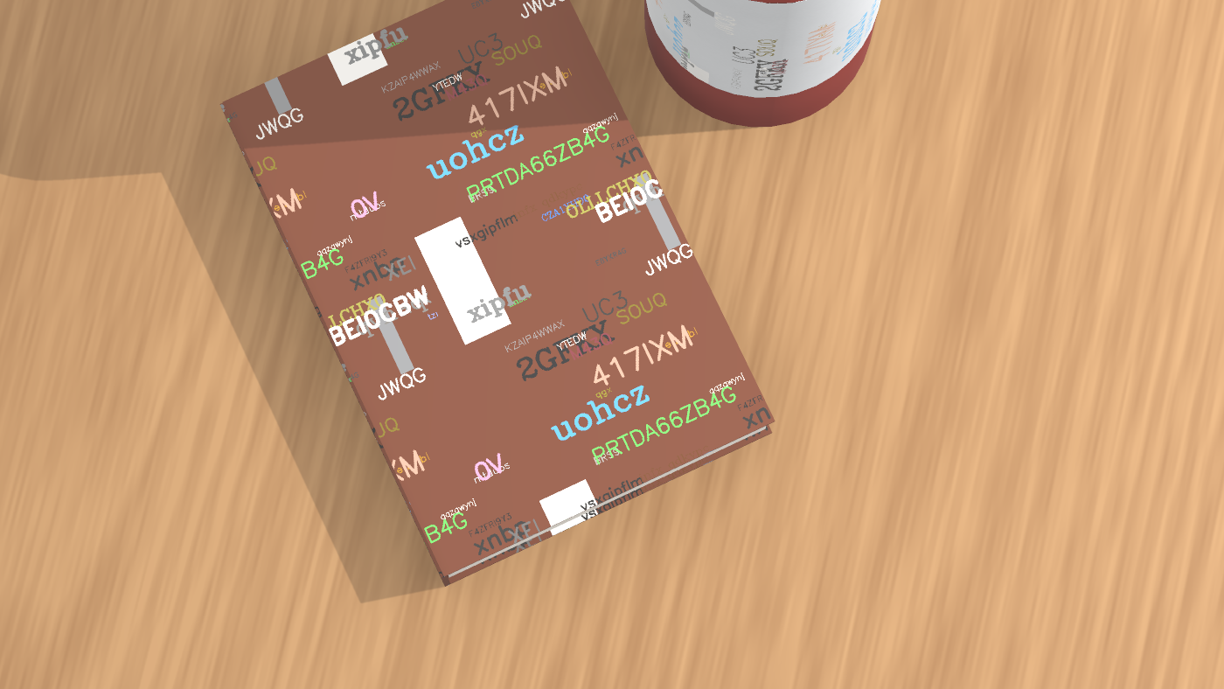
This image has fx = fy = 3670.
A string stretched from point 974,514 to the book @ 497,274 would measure 17.3 cm.
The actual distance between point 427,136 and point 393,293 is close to 5.3 cm.
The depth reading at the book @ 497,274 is 117.6 cm.
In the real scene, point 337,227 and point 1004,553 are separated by 24.0 cm, point to point.
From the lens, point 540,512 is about 116.2 cm away.
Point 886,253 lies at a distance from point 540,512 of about 14.5 cm.
